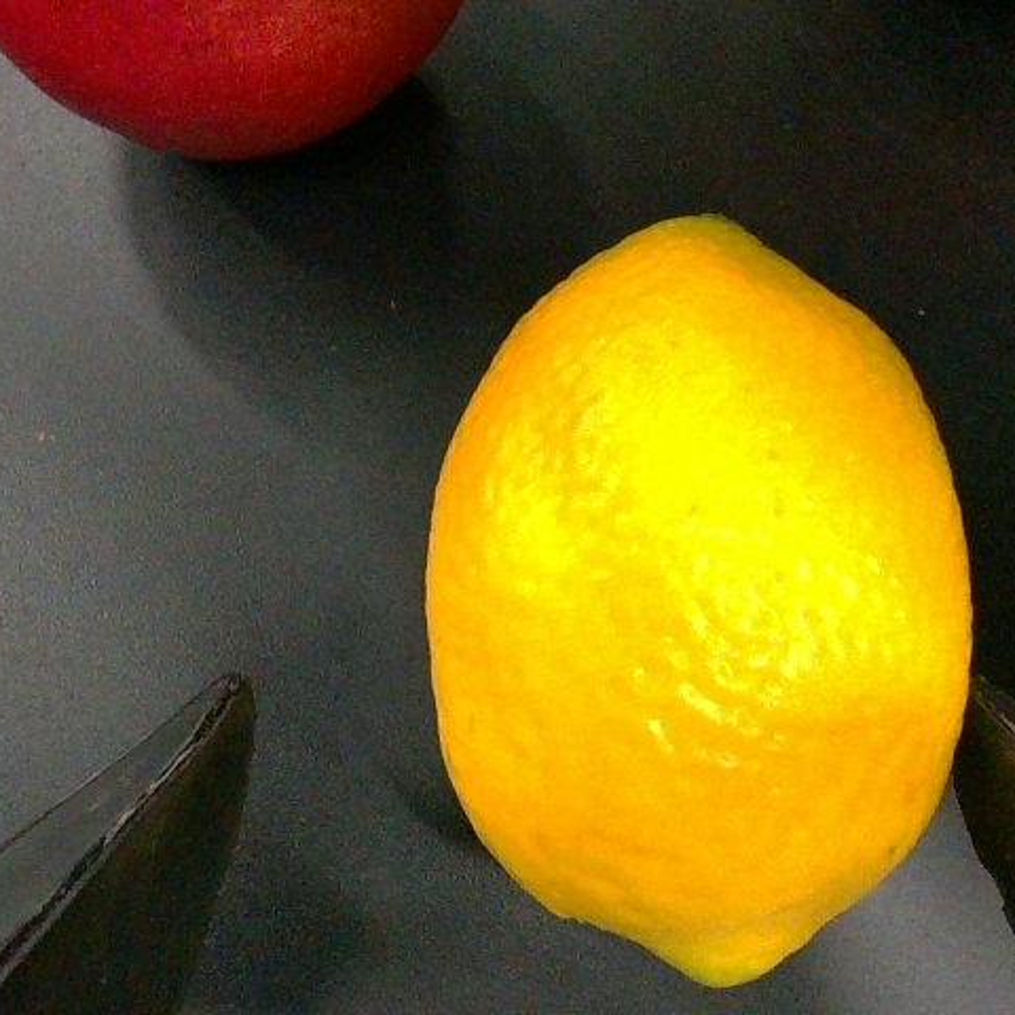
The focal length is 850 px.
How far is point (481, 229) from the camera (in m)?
0.164
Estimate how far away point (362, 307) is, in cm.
15.8
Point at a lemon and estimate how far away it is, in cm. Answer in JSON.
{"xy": [703, 612], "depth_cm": 7.8}
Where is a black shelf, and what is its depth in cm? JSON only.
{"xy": [37, 423], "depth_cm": 14.9}
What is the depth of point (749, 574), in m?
0.078
